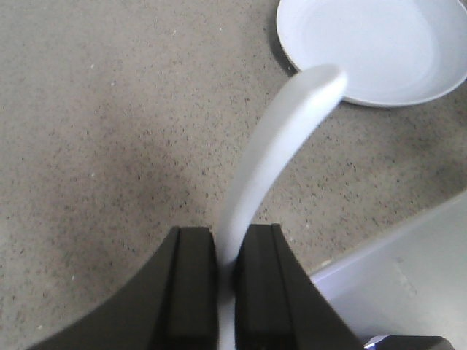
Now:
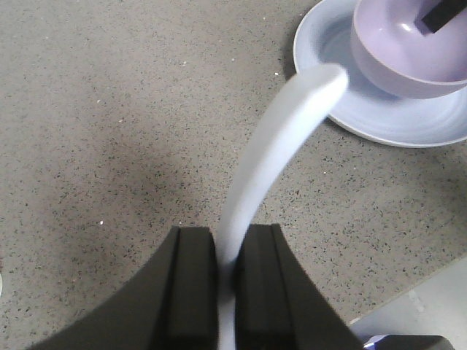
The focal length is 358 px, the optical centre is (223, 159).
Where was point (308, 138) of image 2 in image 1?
hidden
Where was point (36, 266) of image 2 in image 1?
[30, 212]
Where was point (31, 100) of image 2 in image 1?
[28, 65]
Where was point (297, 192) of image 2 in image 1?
hidden
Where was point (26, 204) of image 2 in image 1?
[22, 158]
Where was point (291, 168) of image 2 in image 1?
hidden
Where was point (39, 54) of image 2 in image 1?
[37, 24]
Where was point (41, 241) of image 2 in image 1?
[36, 190]
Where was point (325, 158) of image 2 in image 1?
hidden
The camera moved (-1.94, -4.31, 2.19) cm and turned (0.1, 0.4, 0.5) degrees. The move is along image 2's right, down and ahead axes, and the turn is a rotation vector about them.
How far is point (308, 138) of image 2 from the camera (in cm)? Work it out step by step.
Match in image 1: hidden, so can't triangulate
Depth by eye ~ 38.1 cm
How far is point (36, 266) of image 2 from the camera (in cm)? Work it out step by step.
Match in image 1: (30, 212)
Lens distortion: small
Without the rotation = (30, 212) rotated by (-0.1, -0.4, -0.5) degrees = (27, 215)
Shift in y = 215 - 266 = -51 px
Pixels from centre = 215 - 159 = 56 px
Depth = (focal length * move down - pixels from centre * move ahead) / shift = (358 * (-4.31) - 56 * 2.19) / (-51) = (-1542.98 - 122.64) / (-51) = -1665.62 / (-51) = 32.7 cm
